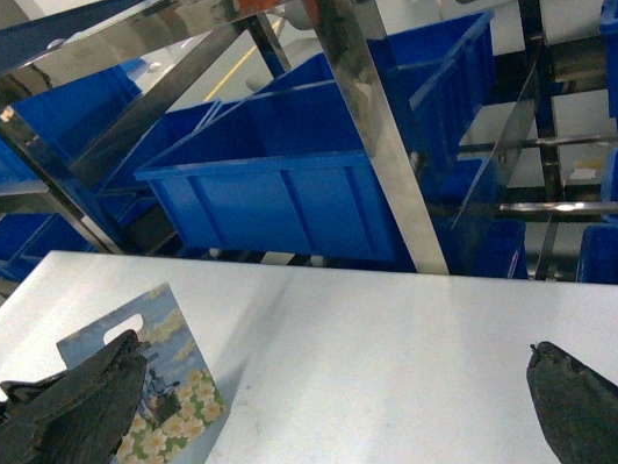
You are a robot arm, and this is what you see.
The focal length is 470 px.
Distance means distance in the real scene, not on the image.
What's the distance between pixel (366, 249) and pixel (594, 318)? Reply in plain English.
About 11.5 in apart.
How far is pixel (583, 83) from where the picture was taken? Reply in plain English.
It's roughly 39.2 in from the lens.
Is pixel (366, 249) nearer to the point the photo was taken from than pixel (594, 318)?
No.
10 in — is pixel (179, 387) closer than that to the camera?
No.
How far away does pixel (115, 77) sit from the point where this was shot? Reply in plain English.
The camera is 40.3 in from pixel (115, 77).
